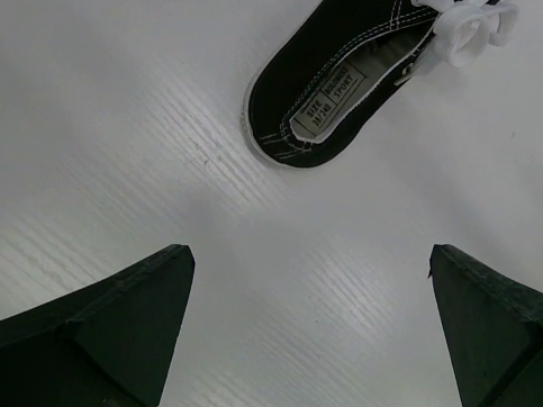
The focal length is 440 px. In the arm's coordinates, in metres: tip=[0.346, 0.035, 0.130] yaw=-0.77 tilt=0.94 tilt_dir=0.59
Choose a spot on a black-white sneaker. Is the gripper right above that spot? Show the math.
Black-white sneaker: pixel (416, 2)
Going straight down, the gripper lands at: (263, 237)
Gap right in the image: about 0.065 m
Gap up in the image: about 0.116 m
Image right, in the arm's axes = (cos(yaw), sin(yaw)) = (cos(-0.77), sin(-0.77)) = (0.718, -0.696)
Image up, in the arm's axes = (-sin(yaw), cos(yaw)) = (0.696, 0.718)
Move = gap right * image right + gap up * image up = 0.065 * (0.718, -0.696) + 0.116 * (0.696, 0.718) = (0.127, 0.038) m
Target = tip + move = (0.346, 0.035) + (0.127, 0.038) = (0.473, 0.073) m
Length of the move = sqrt(0.127^2 + 0.038^2) = 0.133 m
Lined up (within 0.02 m)? 0.133 >= 0.02, so no
